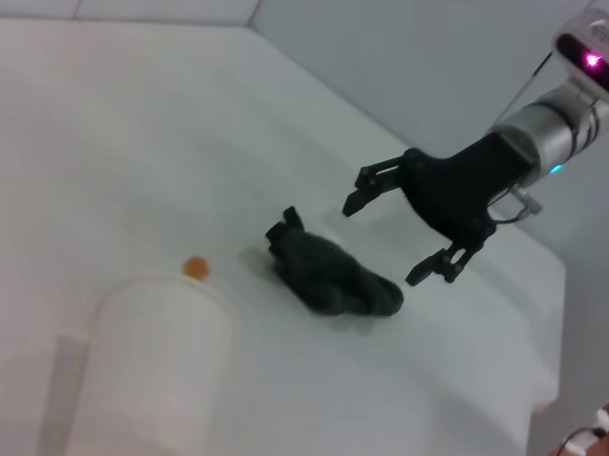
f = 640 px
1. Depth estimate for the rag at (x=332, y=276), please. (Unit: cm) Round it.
around 50 cm
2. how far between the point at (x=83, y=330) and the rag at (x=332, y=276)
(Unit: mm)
around 208 mm
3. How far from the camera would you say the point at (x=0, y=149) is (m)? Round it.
around 0.43 m
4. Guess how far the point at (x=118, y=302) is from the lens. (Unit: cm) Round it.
around 30 cm
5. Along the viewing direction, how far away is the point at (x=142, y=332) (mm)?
around 288 mm
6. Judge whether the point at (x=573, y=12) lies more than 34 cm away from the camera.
yes
